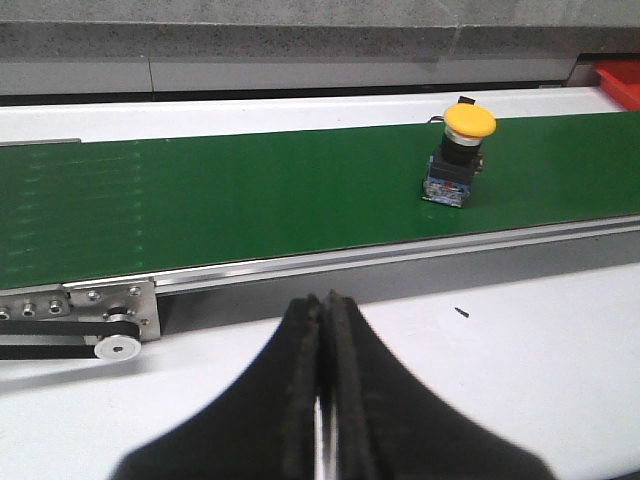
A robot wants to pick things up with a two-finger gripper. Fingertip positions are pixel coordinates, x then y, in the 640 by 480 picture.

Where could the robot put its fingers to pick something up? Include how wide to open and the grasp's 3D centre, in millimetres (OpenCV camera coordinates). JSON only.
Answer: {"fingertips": [[420, 141], [496, 160]], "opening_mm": 60, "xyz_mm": [107, -52, 383]}

